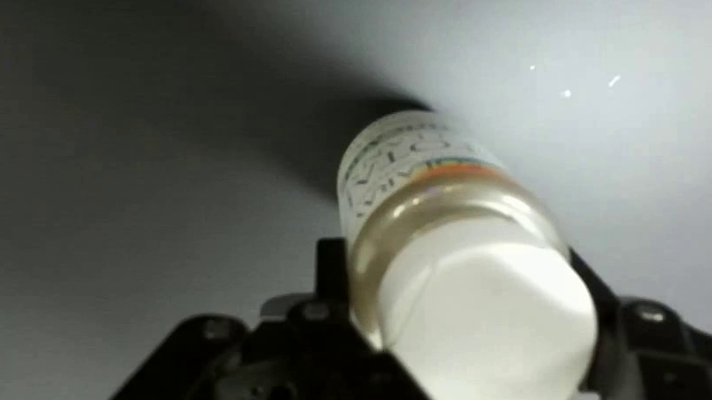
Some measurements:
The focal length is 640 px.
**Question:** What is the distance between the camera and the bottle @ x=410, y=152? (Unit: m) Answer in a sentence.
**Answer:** Looking through the camera, the bottle @ x=410, y=152 is about 0.171 m away.

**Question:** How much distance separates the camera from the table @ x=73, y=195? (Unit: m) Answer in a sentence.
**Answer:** The distance from the camera to the table @ x=73, y=195 is 0.244 m.

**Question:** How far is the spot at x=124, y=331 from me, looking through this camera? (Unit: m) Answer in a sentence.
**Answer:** The spot at x=124, y=331 sits 0.266 m from the camera.

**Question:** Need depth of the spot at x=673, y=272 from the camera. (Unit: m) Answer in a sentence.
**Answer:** The spot at x=673, y=272 appears at a camera distance of 0.263 m.

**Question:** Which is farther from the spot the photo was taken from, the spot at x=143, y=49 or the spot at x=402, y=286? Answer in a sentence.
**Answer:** Of the spot at x=143, y=49 and the spot at x=402, y=286, the more remote from the camera is the spot at x=143, y=49.

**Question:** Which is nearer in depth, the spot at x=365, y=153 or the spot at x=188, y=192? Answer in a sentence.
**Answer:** In the comparison between the spot at x=365, y=153 and the spot at x=188, y=192, the closer to the camera is the spot at x=365, y=153.

